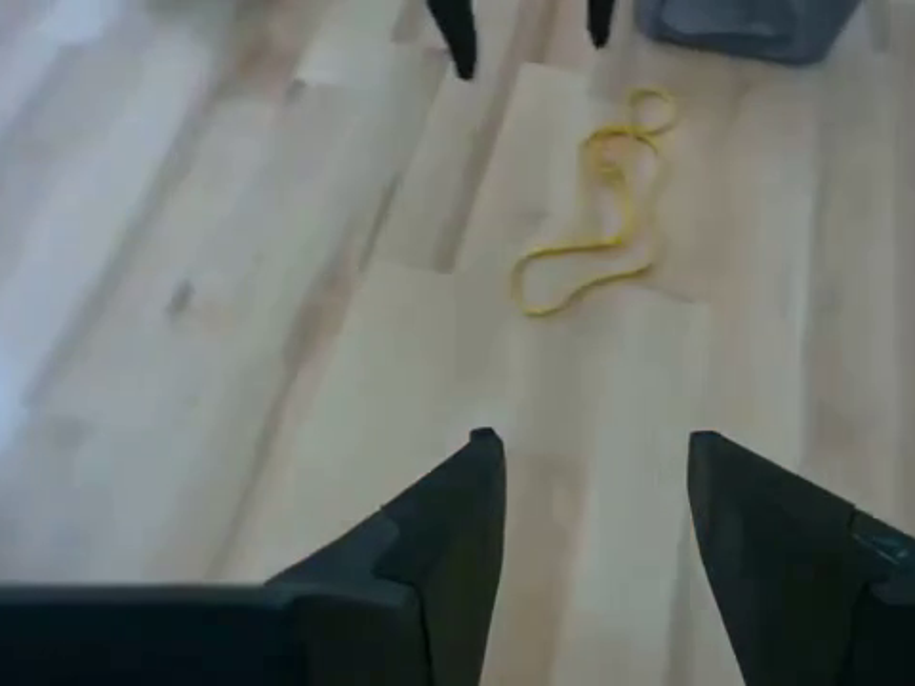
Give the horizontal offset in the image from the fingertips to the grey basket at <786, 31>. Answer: Right by 0.130 m
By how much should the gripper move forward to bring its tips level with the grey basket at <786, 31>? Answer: 0.302 m
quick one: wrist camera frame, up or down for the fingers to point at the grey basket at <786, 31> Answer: Up
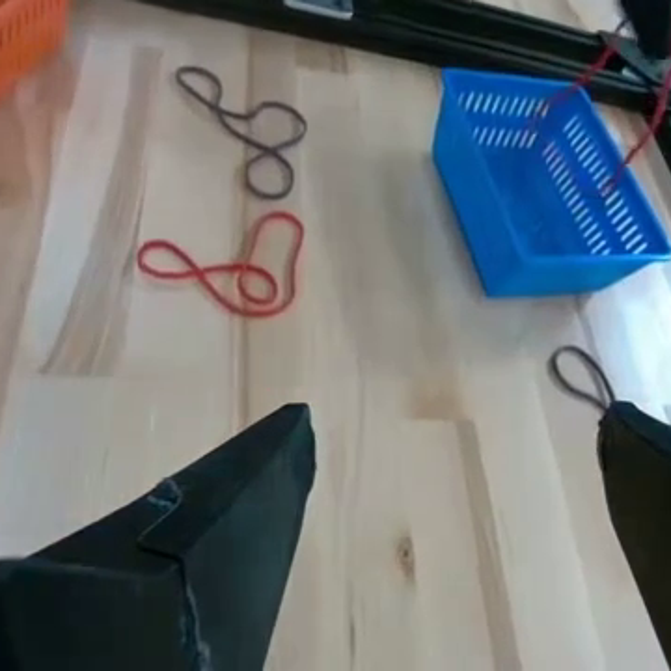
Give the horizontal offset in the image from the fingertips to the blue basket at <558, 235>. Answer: Right by 0.094 m
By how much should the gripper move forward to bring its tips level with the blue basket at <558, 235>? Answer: 0.329 m
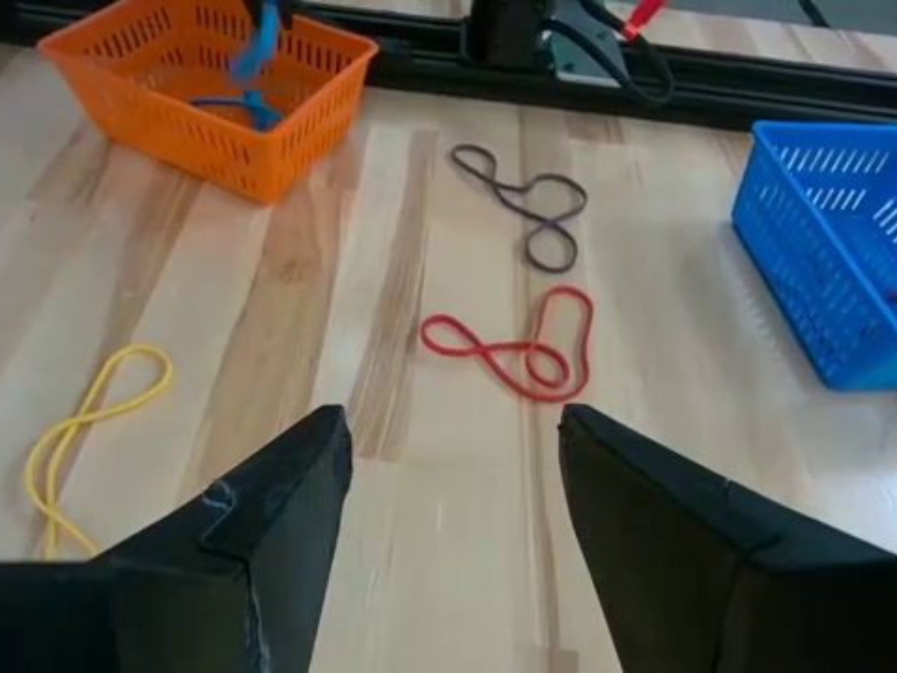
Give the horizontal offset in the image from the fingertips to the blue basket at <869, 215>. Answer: Right by 0.269 m
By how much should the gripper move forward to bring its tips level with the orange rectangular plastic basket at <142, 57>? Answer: 0.315 m
